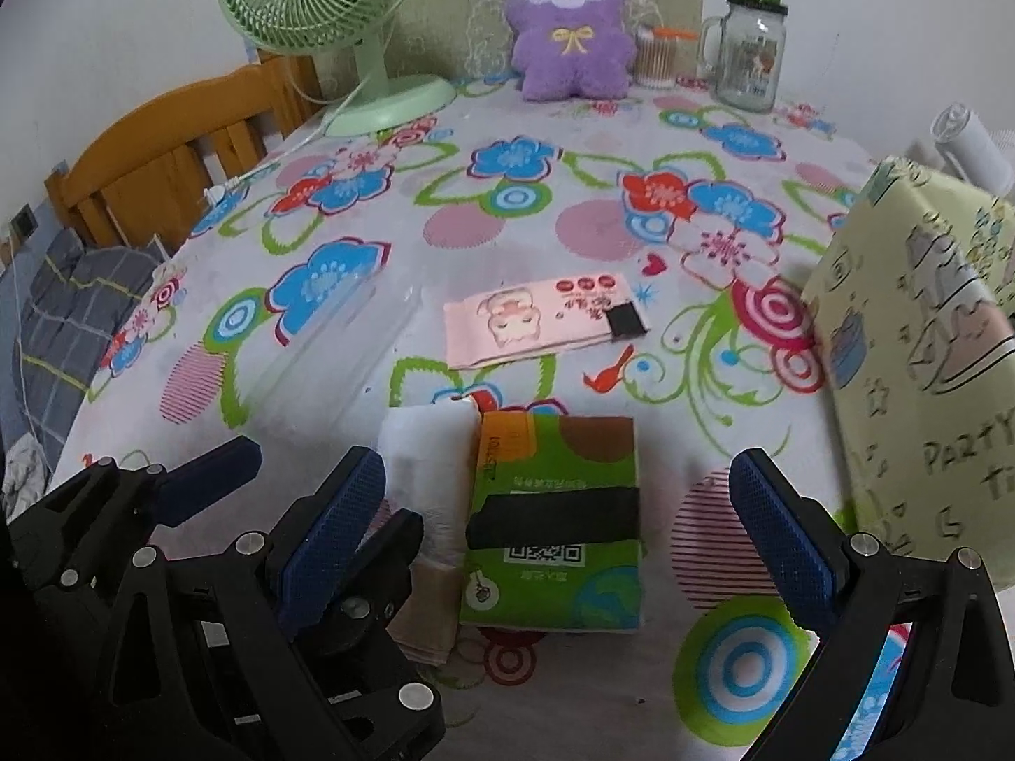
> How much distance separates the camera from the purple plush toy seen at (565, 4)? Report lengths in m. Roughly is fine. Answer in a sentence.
The estimated depth of the purple plush toy seen at (565, 4) from the camera is 0.37 m.
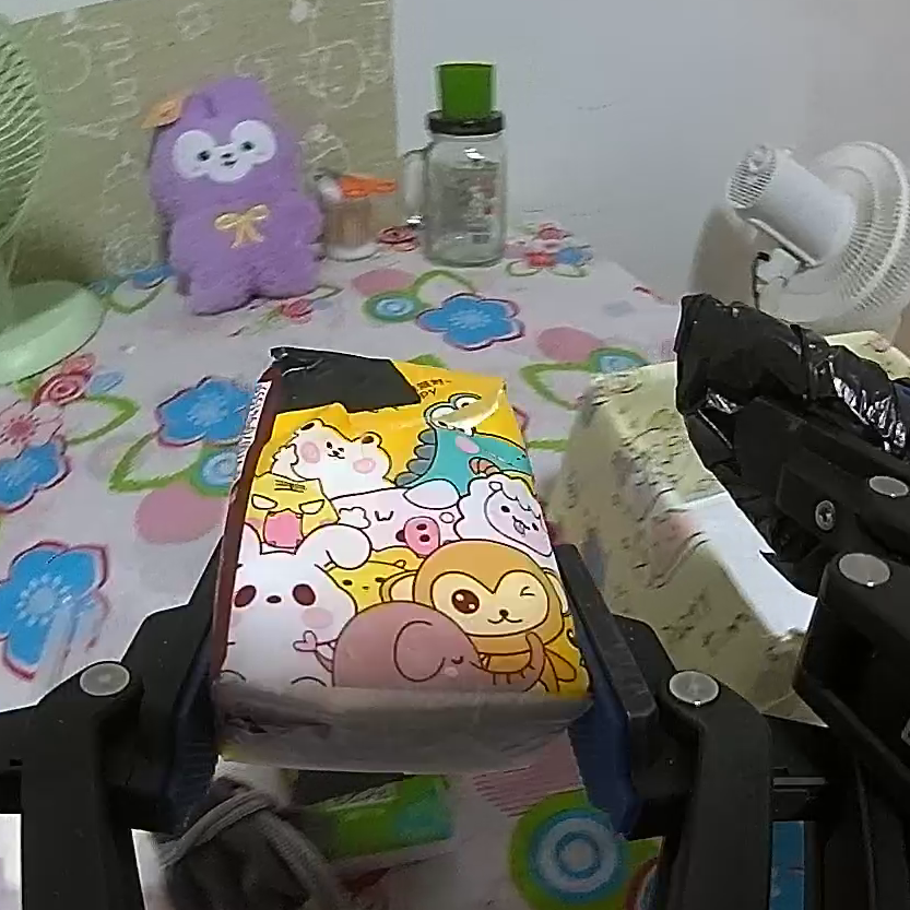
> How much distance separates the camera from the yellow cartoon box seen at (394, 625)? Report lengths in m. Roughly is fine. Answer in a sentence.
The estimated depth of the yellow cartoon box seen at (394, 625) from the camera is 0.08 m.
